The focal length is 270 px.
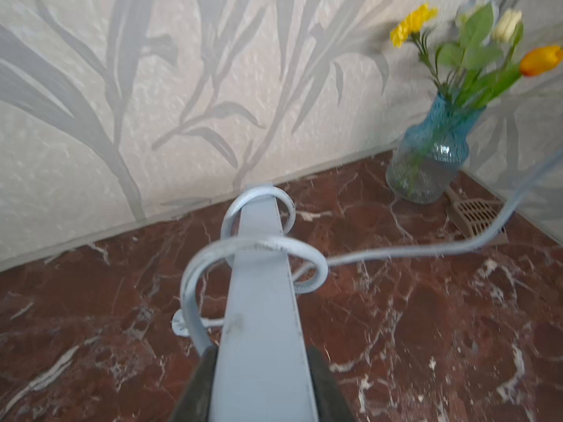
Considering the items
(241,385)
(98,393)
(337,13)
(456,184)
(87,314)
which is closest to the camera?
(241,385)

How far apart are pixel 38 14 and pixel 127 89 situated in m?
0.110

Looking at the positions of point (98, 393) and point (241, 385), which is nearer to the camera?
point (241, 385)

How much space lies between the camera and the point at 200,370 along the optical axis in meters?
0.078

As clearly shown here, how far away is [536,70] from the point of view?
388 millimetres

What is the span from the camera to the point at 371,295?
453 millimetres

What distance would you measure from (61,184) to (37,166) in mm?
41

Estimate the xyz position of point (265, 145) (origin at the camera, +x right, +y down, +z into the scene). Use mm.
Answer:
(-35, -130, 562)

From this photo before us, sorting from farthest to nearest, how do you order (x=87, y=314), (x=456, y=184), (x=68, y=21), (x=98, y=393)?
1. (x=456, y=184)
2. (x=87, y=314)
3. (x=98, y=393)
4. (x=68, y=21)

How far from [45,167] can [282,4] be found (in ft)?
1.376

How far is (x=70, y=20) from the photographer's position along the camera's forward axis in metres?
0.290

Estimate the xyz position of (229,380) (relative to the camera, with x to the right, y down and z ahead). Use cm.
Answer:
(-1.4, 4.3, 7.1)

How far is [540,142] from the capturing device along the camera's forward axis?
634mm

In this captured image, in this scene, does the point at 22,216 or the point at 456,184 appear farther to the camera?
the point at 456,184

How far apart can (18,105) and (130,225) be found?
0.237 m

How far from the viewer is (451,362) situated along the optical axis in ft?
1.315

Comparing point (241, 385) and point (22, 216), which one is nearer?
point (241, 385)

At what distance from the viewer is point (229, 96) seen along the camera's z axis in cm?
45.1

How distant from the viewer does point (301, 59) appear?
47.7 cm

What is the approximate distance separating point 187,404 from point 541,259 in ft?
2.301

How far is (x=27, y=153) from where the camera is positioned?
1.145 ft

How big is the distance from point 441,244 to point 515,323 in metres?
0.151

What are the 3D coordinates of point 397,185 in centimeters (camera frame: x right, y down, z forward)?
(25.5, -5.3, 61.2)
